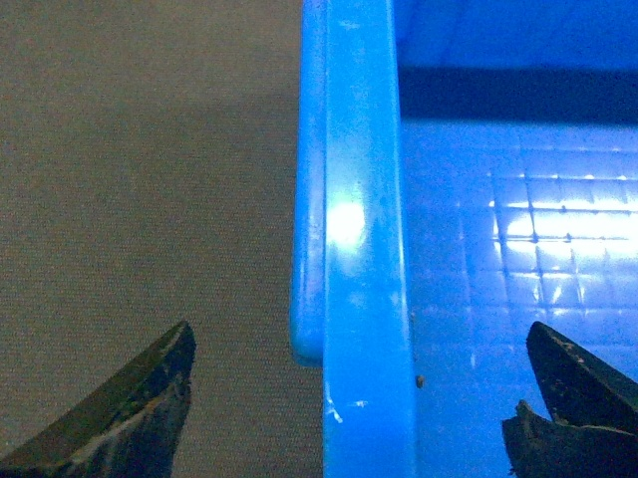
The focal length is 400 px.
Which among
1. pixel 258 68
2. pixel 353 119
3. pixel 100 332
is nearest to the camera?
pixel 353 119

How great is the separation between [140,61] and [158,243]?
14.4 centimetres

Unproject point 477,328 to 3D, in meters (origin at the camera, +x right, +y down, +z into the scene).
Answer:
(0.083, 0.044, 0.222)

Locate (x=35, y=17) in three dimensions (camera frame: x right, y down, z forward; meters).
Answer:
(-0.218, -0.173, 0.300)

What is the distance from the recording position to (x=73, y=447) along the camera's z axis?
6.5 cm

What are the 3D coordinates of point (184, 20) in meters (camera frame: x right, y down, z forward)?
(-0.108, -0.173, 0.302)

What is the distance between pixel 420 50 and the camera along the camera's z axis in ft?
0.839

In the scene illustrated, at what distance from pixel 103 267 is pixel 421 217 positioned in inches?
7.44

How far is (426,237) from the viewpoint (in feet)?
0.780

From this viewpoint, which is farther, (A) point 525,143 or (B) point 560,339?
(A) point 525,143

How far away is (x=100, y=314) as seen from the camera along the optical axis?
8.83 inches

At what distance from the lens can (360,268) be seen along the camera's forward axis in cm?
7.3

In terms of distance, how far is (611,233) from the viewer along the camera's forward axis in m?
0.245

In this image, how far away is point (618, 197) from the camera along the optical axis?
0.832ft

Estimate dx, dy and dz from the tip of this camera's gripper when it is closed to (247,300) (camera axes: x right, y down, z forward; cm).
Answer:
(-5.4, 0.7, 12.9)

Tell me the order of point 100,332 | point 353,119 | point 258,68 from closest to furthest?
point 353,119 → point 100,332 → point 258,68

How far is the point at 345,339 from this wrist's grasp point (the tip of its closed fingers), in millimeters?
32

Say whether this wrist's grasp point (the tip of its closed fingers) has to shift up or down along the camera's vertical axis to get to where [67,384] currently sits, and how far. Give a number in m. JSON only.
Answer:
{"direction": "down", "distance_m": 0.050}

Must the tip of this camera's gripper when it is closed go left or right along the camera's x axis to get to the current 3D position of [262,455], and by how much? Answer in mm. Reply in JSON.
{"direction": "left", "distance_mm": 41}

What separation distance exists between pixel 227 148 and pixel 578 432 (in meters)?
0.238

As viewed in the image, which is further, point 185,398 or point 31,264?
point 31,264

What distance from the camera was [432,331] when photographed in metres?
0.220

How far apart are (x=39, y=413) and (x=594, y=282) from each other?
1.027 feet

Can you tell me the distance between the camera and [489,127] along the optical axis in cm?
26.6

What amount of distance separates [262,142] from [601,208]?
0.721 feet
